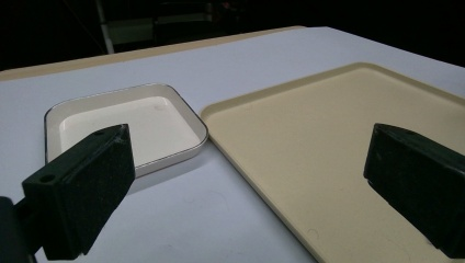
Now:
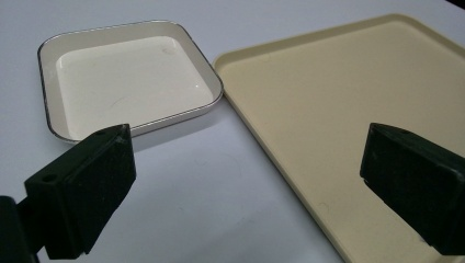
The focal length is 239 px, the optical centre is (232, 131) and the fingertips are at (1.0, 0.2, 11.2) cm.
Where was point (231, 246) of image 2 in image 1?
out of view
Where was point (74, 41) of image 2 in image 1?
[77, 105]
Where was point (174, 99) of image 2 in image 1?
[165, 146]
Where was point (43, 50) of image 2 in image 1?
[49, 115]
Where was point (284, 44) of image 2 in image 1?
[263, 93]
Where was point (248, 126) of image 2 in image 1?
[234, 165]
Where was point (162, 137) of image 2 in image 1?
[153, 180]
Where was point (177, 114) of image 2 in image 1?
[166, 157]
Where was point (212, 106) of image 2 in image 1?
[199, 149]
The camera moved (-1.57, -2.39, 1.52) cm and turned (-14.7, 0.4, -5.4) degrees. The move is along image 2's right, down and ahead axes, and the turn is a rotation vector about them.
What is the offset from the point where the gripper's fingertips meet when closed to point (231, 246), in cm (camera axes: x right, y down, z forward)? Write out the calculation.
Match in image 1: out of view, so can't triangulate
Estimated depth ~ 16.4 cm
Right of the camera = (x - centre x) * depth / focal length = (231 - 232) * 16.4 / 239 = -0.1 cm
Down from the camera = (y - centre y) * depth / focal length = (246 - 131) * 16.4 / 239 = 7.9 cm
Offset = (right, down, depth) - fingertips = (-0.1, 7.9, 16.4) - (1.0, 0.2, 11.2) = (-1.1, 7.7, 5.2) cm
Between the fingers? no
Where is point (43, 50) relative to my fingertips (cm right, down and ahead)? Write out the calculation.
Match in image 1: (49, 115)
Lens distortion: small
Corrected for the turn = (49, 115) rotated by (14.7, -0.4, 5.4) degrees = (40, 32)
Parallax in y = 32 - 50 = -18 px
Pixels from centre = 32 - 131 = -99 px
Depth = (focal length * move down - pixels from centre * move ahead) / parallax = (239 * (-2.39) - (-99) * 1.52) / (-18) = (-571.21 - (-150.48)) / (-18) = -420.73 / (-18) = 23.4 cm
Right of the camera ~ -18.8 cm
Down from the camera ~ -8.0 cm
Offset = (right, down, depth) - fingertips = (-18.8, -8.0, 23.4) - (1.0, 0.2, 11.2) = (-19.8, -8.2, 12.2) cm
Between the fingers? no
